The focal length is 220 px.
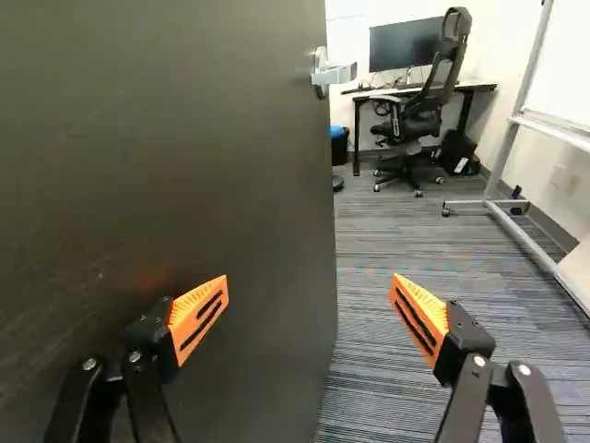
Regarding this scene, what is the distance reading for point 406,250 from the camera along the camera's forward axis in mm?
1421

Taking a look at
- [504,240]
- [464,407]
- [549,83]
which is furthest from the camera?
[504,240]

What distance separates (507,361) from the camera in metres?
0.847

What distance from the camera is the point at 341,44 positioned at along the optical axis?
232.8 cm

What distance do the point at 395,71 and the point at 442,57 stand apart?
968 mm

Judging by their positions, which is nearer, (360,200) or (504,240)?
(504,240)

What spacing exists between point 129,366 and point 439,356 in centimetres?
15.4

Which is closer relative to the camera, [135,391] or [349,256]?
[135,391]

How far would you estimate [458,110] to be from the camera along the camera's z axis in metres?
2.394

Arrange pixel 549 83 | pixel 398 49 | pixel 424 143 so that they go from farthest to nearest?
pixel 424 143
pixel 398 49
pixel 549 83

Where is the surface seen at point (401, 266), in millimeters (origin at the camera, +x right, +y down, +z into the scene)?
(594, 213, 1322)

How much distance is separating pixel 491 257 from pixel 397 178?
1244 mm

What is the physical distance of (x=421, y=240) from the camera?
4.863 feet

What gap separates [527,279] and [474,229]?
0.457 metres

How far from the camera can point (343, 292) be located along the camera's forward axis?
1.218 meters

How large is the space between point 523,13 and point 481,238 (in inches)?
69.60

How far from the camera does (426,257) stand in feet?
4.459

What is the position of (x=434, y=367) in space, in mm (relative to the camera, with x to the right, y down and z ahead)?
(73, 76, 120)

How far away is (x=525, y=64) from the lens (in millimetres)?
1562

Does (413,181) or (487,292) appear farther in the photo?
(413,181)

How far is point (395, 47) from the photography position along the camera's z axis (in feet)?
6.595

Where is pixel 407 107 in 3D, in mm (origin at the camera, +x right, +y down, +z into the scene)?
(798, -947, 1675)

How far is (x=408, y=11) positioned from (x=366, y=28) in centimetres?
41.9
